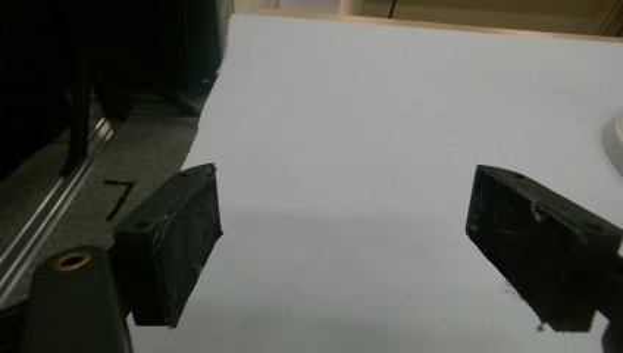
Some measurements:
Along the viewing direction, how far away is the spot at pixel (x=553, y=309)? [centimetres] Around 7.3 cm.
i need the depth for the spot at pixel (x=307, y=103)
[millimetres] Maybe 241 mm.
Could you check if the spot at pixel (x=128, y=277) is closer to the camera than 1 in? No.
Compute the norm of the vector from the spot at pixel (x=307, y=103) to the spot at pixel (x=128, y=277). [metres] That's roughly 0.194 m.
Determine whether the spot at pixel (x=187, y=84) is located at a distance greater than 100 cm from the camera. Yes.
